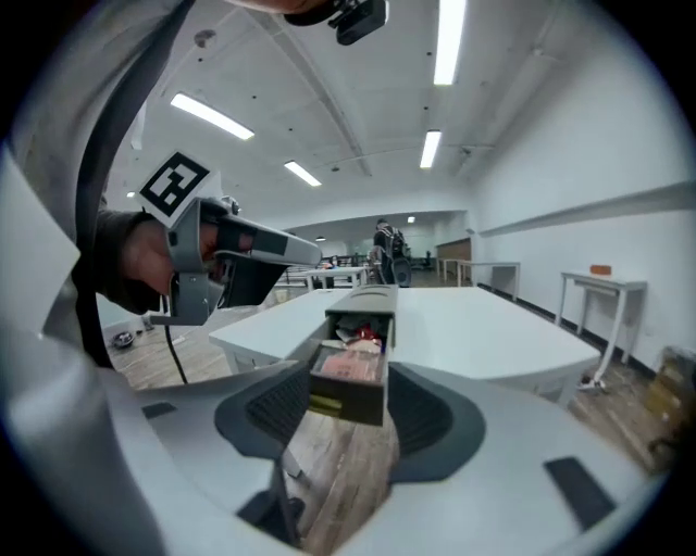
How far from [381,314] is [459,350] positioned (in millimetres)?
142

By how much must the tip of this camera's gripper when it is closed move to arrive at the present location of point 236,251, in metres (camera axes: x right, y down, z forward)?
(-0.096, -0.081, 0.026)

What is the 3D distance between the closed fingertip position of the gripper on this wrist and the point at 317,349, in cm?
11.8

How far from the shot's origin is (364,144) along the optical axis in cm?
293.1

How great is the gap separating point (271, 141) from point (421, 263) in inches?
219.57

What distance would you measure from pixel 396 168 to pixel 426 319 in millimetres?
4858

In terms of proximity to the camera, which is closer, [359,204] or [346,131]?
[346,131]

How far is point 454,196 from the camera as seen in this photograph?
365.9cm

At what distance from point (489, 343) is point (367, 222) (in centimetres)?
533.4

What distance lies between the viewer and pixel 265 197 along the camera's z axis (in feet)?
16.975

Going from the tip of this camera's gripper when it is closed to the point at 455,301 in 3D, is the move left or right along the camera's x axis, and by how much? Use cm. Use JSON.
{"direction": "right", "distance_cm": 34.4}

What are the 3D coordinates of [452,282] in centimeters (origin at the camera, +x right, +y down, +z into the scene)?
(299.3, 3.5, 429.2)

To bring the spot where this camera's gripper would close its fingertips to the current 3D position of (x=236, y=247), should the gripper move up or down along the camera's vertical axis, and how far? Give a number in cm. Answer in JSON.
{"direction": "up", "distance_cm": 8.5}

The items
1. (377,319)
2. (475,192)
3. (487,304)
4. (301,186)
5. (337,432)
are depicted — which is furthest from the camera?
(301,186)

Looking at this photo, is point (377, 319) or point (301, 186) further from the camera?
point (301, 186)

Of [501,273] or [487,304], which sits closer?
[487,304]

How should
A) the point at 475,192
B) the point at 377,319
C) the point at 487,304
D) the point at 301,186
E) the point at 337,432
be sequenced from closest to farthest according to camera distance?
the point at 377,319, the point at 487,304, the point at 337,432, the point at 475,192, the point at 301,186

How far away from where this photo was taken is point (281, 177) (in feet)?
13.364

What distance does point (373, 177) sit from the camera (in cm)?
420.4

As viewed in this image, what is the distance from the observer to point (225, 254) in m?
0.132

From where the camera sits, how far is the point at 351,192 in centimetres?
446.4

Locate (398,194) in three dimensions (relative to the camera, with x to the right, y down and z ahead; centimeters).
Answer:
(135.8, -239.1, 411.7)

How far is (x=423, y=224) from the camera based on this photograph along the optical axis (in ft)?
17.085

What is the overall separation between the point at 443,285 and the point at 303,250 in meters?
4.737

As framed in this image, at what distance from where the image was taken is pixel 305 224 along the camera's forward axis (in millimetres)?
5063

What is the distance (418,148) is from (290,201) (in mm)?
4058

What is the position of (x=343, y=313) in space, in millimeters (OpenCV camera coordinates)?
(-10, 53, 269)
